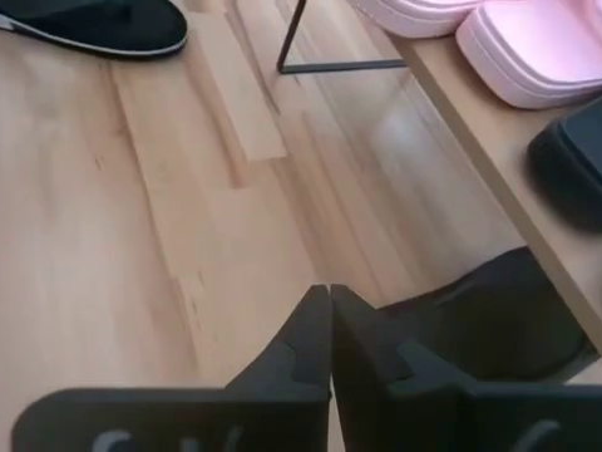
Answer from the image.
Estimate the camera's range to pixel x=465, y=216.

Approximately 16.7in.

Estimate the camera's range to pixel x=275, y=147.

Approximately 15.4in.

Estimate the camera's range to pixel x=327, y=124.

Approximately 16.8in.

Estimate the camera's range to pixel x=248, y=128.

Approximately 15.4in.

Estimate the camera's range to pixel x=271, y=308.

Approximately 12.3in.

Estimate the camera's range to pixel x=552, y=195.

Approximately 9.5in.

